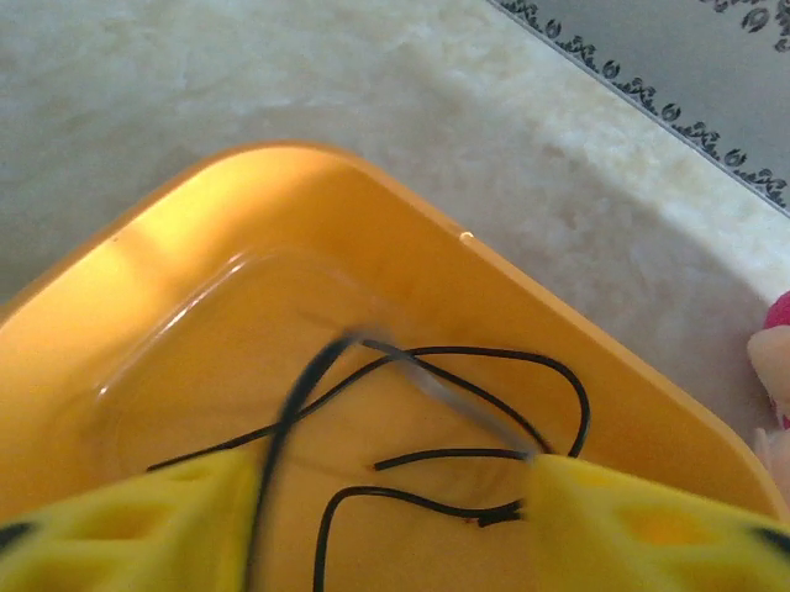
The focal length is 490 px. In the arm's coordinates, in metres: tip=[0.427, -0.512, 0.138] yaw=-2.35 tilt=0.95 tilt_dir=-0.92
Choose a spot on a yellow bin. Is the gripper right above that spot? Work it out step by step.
Yellow bin: pixel (163, 344)
Spot straight below the gripper: (335, 514)
Error right in the image ≈ -0.077 m
Error up in the image ≈ 0.063 m
Image right, in the arm's axes = (cos(yaw), sin(yaw)) = (cos(-2.35), sin(-2.35)) = (-0.703, -0.711)
Image up, in the arm's axes = (-sin(yaw), cos(yaw)) = (0.711, -0.703)
Move = error right × image right + error up × image up = -0.077 × (-0.703, -0.711) + 0.063 × (0.711, -0.703) = (0.099, 0.010) m
Target = tip + move = (0.427, -0.512) + (0.099, 0.010) = (0.526, -0.502) m
Length of the move = √(0.099² + 0.010²) = 0.100 m
Lined up (within 0.02 m)? 0.100 ≥ 0.02, so no
